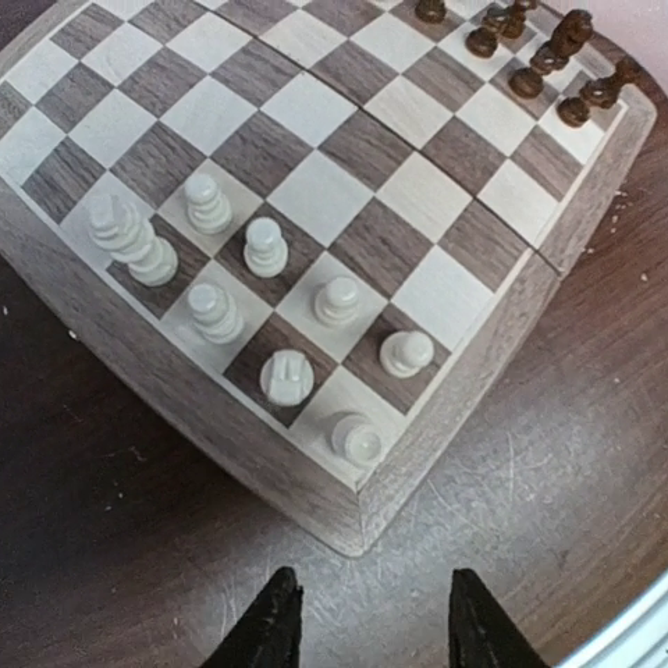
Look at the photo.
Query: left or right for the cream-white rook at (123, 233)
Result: Left
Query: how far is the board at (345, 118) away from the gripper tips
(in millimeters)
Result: 171 millimeters
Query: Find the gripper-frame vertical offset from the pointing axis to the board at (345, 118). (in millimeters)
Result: Up 99 millimeters
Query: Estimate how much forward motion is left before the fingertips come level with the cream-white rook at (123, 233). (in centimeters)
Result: 5.4 centimeters
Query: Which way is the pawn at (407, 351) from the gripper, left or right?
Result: Right
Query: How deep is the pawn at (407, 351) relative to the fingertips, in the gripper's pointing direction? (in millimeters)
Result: 80 millimeters
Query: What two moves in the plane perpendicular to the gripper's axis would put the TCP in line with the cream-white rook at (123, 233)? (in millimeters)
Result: Left 70 millimeters, then up 68 millimeters
